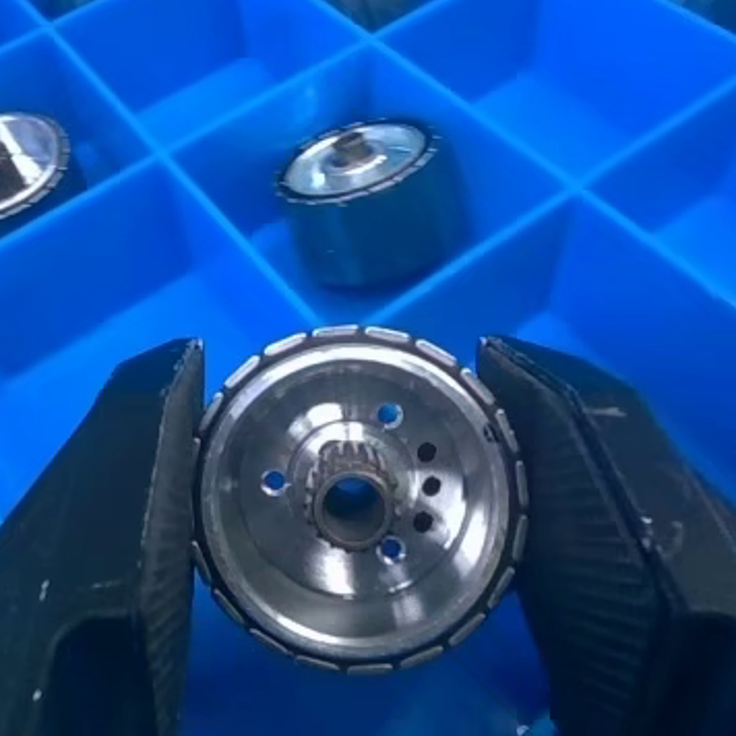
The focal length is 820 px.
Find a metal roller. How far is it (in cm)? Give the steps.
Location: (360, 495)
Opposite edges: (360, 329), (360, 672)
Size in the image = 672 - 329 = 343 px
Real size ~ 3.5 cm
Distance = focal length * real size / size in the image = 820 * 3.5 / 343 = 8.4 cm
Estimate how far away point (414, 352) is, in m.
0.087
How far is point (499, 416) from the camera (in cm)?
8.4
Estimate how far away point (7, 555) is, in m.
0.062
